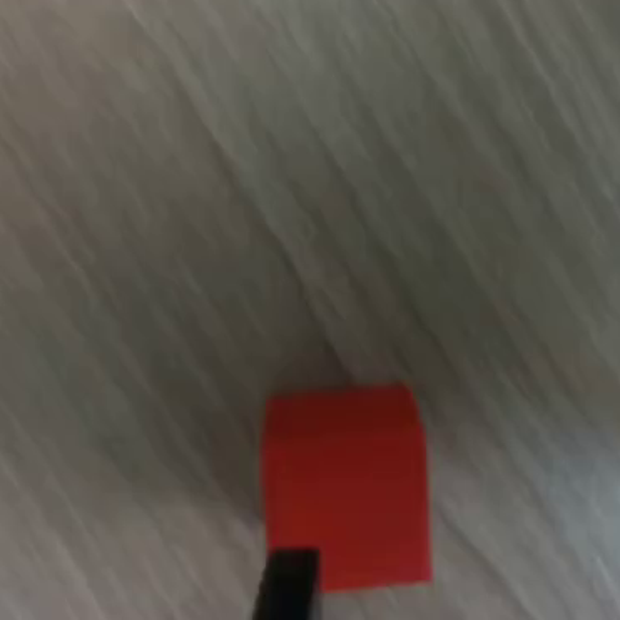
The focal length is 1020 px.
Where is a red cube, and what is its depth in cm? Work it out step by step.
Location: (345, 470)
Edges: (262, 495), (427, 483)
Size in the image = √((427 - 262)² + (495 - 483)²) = 165 px
True size ≈ 2.5 cm
Depth = focal length × true size / size in the image = 1020 × 2.5 / 165 = 15.5 cm
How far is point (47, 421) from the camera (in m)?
0.178
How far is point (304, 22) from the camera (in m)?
0.175
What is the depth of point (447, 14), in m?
0.177
